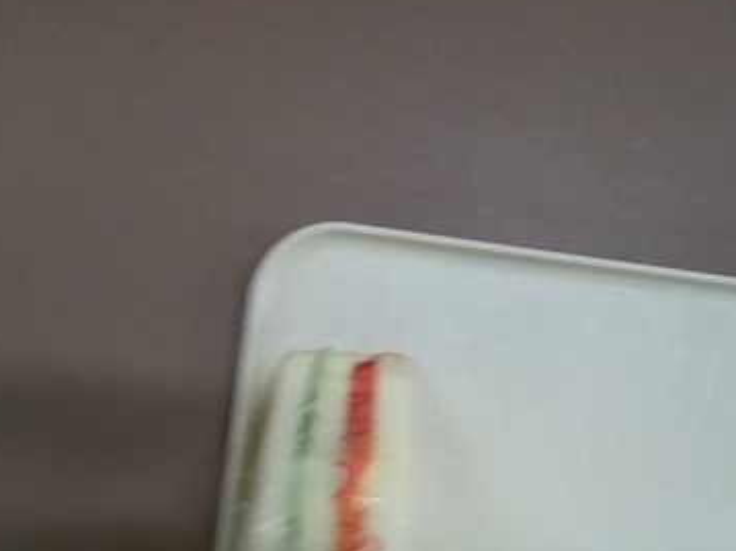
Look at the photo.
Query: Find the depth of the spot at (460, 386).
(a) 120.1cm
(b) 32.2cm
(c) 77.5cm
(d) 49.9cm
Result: (b) 32.2cm
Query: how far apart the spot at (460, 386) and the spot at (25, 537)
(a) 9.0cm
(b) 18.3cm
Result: (b) 18.3cm
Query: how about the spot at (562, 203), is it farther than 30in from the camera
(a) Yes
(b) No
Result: (b) No
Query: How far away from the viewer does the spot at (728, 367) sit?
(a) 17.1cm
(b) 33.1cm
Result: (b) 33.1cm
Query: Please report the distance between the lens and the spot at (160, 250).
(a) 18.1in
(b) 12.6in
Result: (b) 12.6in
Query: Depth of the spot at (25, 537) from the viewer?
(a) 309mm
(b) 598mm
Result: (a) 309mm
